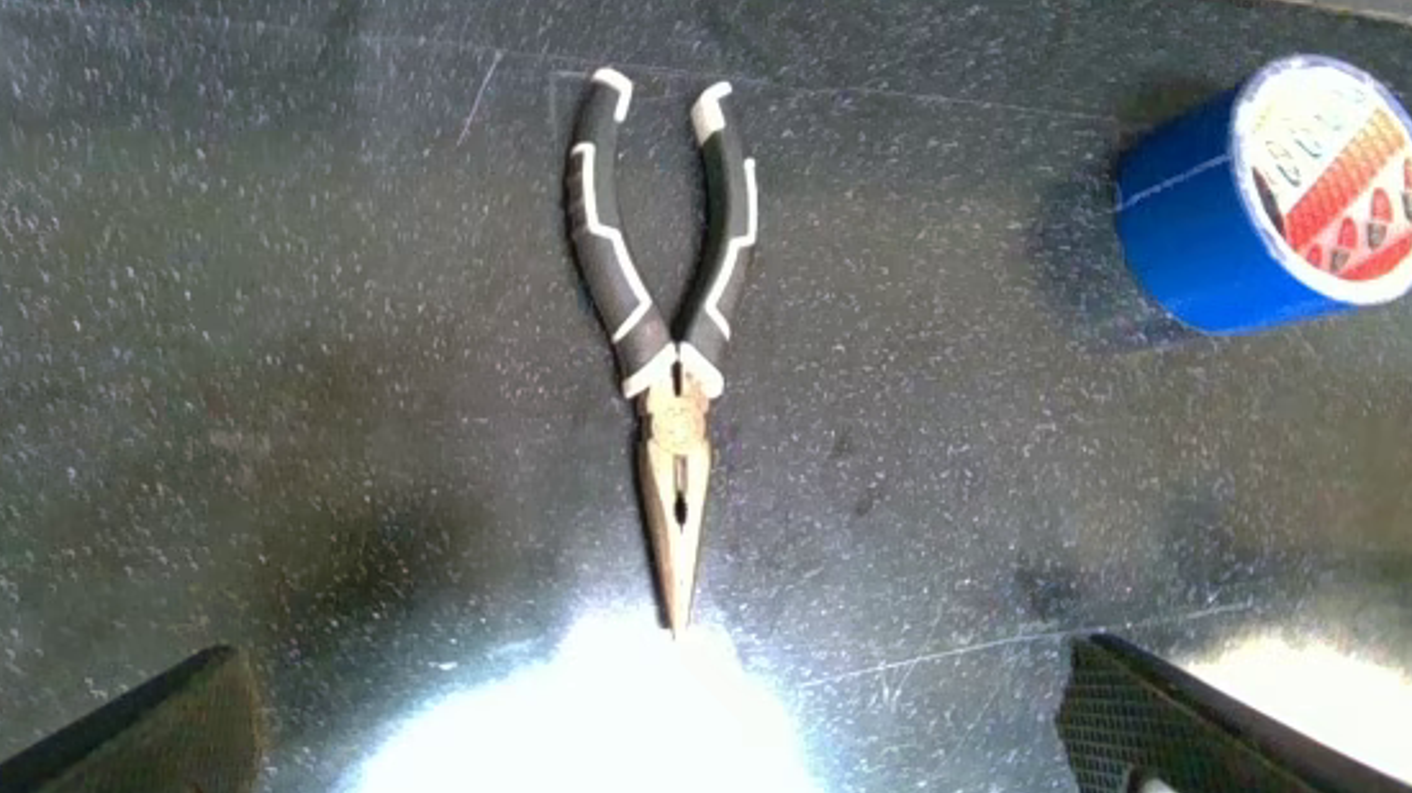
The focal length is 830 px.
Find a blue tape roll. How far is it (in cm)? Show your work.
Location: (1266, 245)
Edge pixels: (1249, 79), (1301, 320)
Apparent size = √((1301 - 1249)² + (320 - 79)²) = 247 px
Actual size ≈ 8.7 cm
Distance = focal length · actual size / apparent size = 830 · 8.7 / 247 = 29.2 cm
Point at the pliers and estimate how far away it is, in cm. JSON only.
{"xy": [668, 365], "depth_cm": 23.8}
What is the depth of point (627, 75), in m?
0.264
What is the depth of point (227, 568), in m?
0.207
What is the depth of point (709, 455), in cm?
25.1
